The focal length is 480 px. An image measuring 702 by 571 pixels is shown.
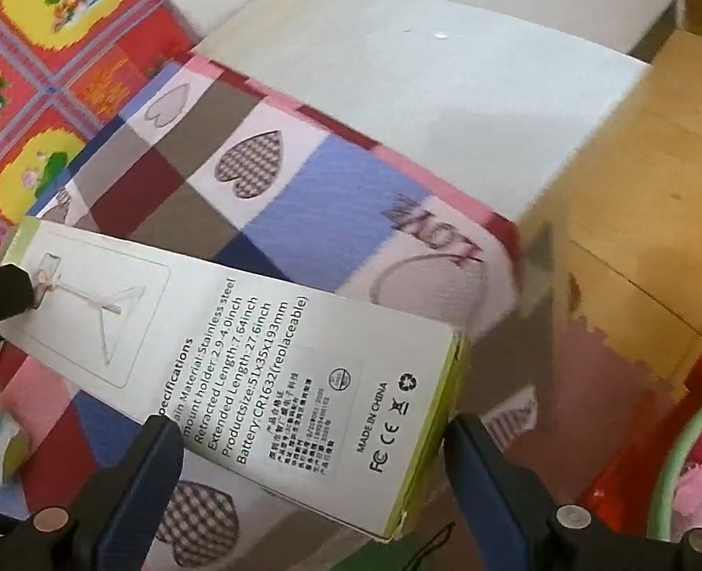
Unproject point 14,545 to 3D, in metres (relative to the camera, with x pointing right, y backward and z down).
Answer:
(-0.056, -0.058, 0.044)

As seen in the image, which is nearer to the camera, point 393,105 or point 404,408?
point 404,408

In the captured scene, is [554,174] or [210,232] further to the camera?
[210,232]

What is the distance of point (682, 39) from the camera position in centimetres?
113.8

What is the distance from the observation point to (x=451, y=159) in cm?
23.4

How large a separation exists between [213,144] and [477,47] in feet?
0.62

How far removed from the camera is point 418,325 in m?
0.11

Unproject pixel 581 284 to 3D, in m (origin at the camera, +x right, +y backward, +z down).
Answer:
(0.492, -0.949, -0.004)

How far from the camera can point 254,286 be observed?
12.6 cm

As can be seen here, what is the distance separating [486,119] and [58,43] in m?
0.39

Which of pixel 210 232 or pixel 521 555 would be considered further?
pixel 210 232

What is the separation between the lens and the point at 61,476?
0.754 ft

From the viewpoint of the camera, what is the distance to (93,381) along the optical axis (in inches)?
5.24

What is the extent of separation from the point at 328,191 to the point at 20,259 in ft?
0.50

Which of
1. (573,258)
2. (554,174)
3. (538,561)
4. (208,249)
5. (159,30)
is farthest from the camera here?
(573,258)

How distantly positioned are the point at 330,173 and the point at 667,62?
57.20 inches

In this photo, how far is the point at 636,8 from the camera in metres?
0.96

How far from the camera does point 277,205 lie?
10.30 inches

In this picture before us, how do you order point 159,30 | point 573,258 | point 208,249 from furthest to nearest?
point 573,258 > point 159,30 > point 208,249

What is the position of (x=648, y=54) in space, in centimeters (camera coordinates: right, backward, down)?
(89.5, -111.4, -68.2)

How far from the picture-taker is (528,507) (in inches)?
3.11

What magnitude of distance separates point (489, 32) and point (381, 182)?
0.14 metres

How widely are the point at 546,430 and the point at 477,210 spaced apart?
0.77 metres
